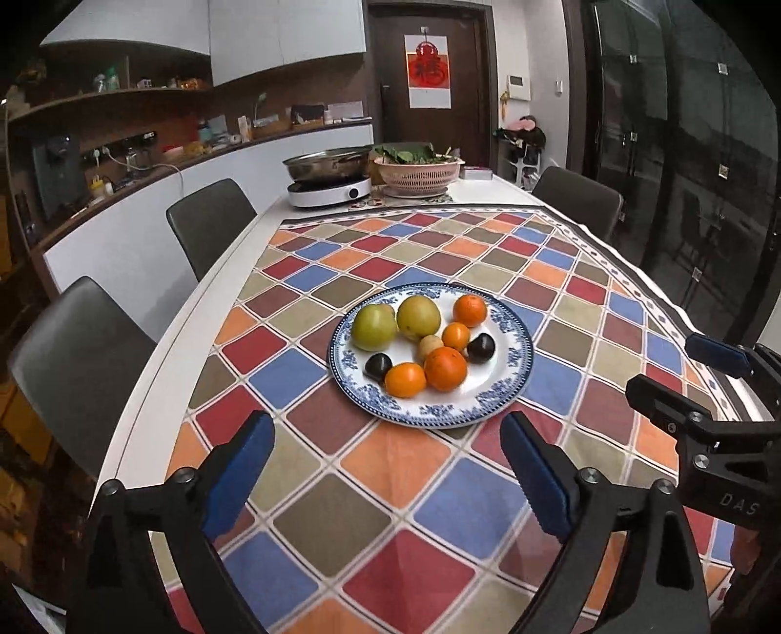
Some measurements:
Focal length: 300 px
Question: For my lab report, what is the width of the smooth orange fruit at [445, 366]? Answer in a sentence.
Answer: The real width of the smooth orange fruit at [445, 366] is roughly 3.9 cm.

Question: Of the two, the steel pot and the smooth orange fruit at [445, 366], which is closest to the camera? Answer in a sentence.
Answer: Comparing the steel pot and the smooth orange fruit at [445, 366], the smaller distance from the camera belongs to the smooth orange fruit.

